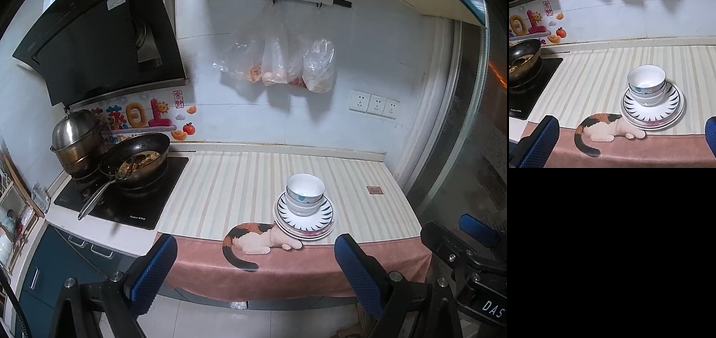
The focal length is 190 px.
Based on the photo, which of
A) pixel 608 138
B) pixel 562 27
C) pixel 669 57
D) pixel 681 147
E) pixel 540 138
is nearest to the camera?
pixel 540 138

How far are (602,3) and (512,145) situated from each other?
2.375 feet

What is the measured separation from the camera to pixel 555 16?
866 mm

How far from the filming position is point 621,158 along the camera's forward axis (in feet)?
1.657

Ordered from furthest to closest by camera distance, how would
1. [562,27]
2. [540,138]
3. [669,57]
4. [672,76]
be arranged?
[562,27], [669,57], [672,76], [540,138]

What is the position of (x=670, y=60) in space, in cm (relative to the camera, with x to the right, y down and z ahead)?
(24.4, -9.8, 76.0)

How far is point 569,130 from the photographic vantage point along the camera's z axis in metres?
0.605

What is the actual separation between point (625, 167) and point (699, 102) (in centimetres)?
31.5

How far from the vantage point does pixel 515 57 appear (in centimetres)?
89.2

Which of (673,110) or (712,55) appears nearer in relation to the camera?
(673,110)

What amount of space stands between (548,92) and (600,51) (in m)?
0.326

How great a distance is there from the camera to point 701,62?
708mm

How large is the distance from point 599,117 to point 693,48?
512mm

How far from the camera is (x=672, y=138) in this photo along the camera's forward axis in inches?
20.10

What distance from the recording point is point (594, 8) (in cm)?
79.6

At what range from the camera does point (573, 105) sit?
694 mm

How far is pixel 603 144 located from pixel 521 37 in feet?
2.722

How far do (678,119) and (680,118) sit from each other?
1.0cm

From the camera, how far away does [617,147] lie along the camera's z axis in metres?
0.528

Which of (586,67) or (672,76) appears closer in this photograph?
(672,76)

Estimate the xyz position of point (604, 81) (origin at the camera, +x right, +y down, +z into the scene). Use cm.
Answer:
(-3.1, -0.8, 75.4)

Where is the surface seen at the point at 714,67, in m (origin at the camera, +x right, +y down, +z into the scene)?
(0.407, -0.059, 0.668)

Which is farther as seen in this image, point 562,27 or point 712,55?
point 562,27
